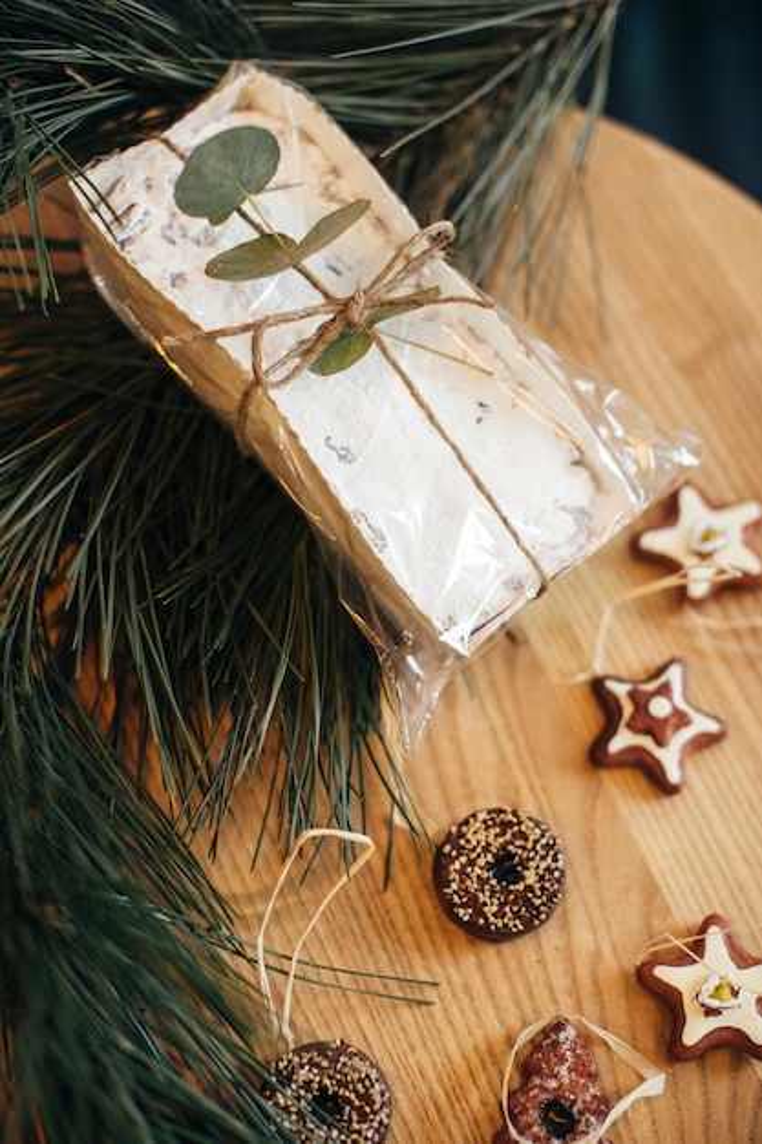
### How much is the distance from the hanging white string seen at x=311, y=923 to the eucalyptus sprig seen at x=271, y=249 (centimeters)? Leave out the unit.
24

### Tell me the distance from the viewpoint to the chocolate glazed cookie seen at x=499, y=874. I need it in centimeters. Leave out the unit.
67

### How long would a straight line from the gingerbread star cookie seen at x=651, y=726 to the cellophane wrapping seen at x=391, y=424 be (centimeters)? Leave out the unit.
16

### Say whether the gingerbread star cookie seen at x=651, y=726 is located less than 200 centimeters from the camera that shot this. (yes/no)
yes

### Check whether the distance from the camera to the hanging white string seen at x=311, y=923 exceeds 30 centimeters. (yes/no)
yes

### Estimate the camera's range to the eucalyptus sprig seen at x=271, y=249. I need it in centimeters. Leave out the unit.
63

